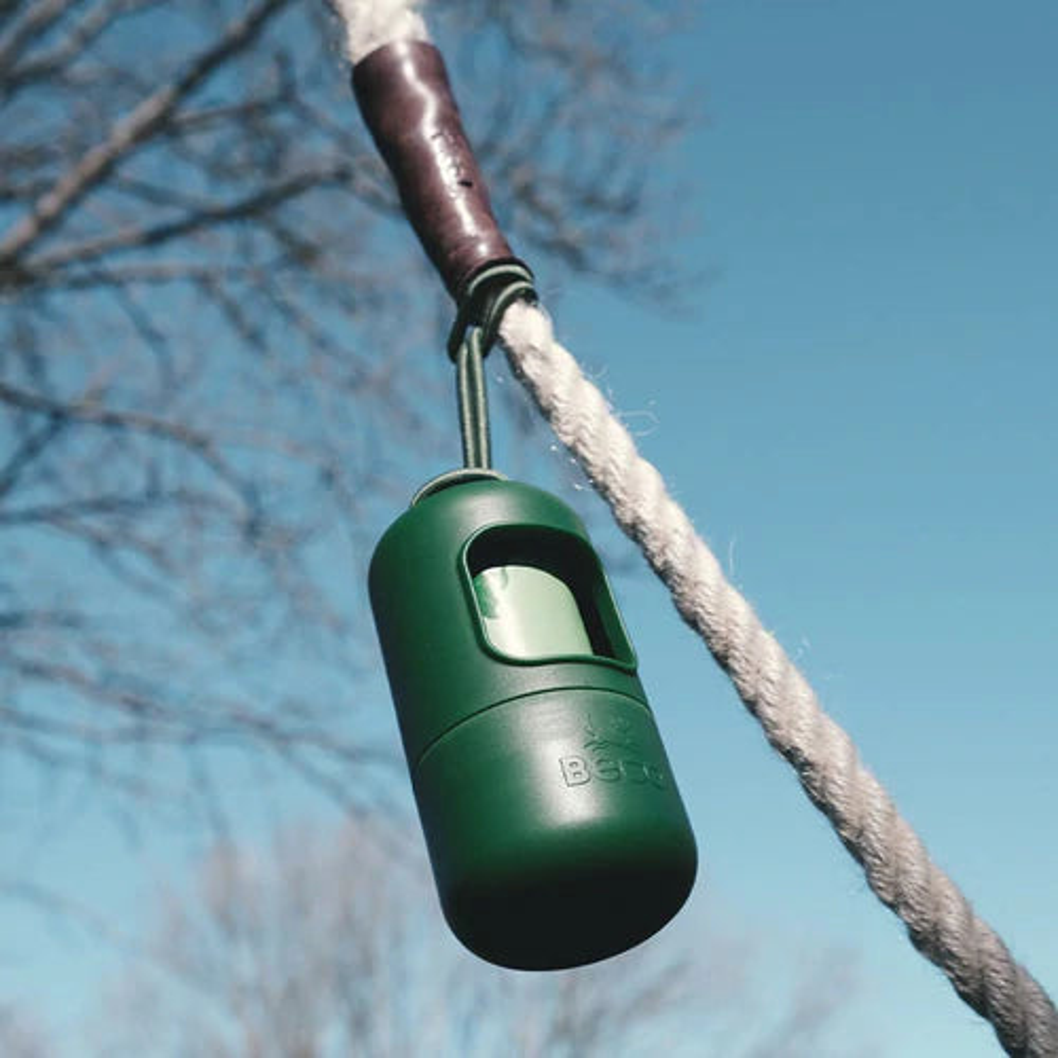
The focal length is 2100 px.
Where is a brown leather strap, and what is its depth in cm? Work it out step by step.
Position in the image: (430, 159)
Edges: (386, 45), (472, 276)
Apparent span = sqrt((472 - 386)**2 + (276 - 45)**2) = 246 px
True span ~ 4.5 cm
Distance = focal length * true span / apparent span = 2100 * 4.5 / 246 = 38.4 cm
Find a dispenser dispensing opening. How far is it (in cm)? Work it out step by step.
Position in the image: (544, 597)
Edges: (468, 544), (633, 661)
Apparent span = sqrt((633 - 468)**2 + (661 - 544)**2) = 202 px
True span ~ 3.3 cm
Distance = focal length * true span / apparent span = 2100 * 3.3 / 202 = 34.3 cm
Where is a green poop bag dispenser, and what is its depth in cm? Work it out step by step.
Position in the image: (527, 728)
Edges: (451, 475), (591, 961)
Apparent span = sqrt((591 - 451)**2 + (961 - 475)**2) = 506 px
True span ~ 7.8 cm
Distance = focal length * true span / apparent span = 2100 * 7.8 / 506 = 32.4 cm
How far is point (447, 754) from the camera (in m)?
0.322
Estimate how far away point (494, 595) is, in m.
0.343
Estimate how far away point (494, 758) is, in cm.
31.7
